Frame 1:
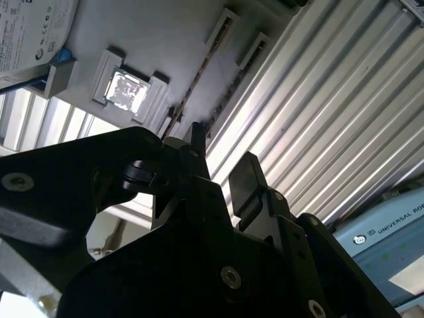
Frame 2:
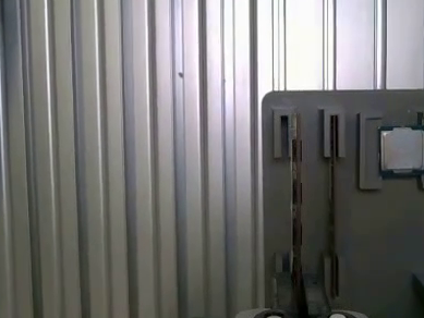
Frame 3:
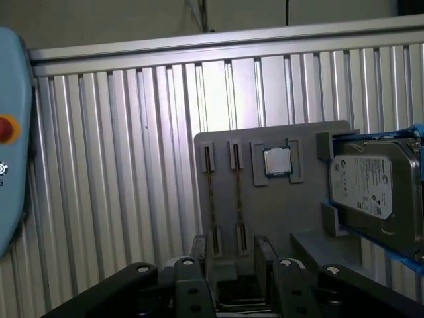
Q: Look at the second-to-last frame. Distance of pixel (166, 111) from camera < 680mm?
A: Yes
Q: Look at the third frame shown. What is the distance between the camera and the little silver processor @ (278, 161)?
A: 332mm
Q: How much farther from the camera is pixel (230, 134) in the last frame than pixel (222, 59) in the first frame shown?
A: 88mm
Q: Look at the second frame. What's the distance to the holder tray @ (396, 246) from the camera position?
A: 321mm
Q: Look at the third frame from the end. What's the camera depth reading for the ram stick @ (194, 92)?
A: 270mm
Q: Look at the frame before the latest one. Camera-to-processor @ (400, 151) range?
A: 303mm
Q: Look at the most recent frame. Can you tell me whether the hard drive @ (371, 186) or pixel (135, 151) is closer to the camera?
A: The hard drive @ (371, 186)
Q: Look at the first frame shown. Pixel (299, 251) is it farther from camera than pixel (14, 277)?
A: Yes
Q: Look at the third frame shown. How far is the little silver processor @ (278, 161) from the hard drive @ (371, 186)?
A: 109mm
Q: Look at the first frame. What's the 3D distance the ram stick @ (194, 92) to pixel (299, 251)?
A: 215mm
